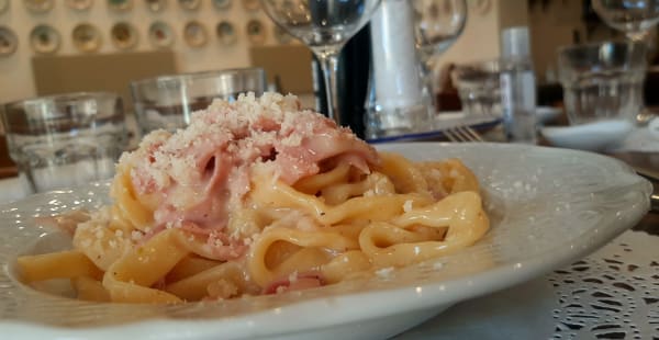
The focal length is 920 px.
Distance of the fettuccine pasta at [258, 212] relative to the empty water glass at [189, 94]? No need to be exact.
roughly 229 mm
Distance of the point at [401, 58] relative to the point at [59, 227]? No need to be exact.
roughly 237 mm
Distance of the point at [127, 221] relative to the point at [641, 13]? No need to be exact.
roughly 372 mm
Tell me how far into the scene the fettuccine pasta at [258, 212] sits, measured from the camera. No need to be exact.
Somewhere near 339 mm.
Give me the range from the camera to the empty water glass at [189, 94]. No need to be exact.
I'd estimate 553 mm.
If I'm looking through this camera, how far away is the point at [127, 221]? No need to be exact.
It's about 355 mm away.
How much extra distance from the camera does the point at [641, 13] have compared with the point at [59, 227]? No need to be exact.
It's 216 mm deeper.
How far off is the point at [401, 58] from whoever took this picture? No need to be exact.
I'd say 528 mm.
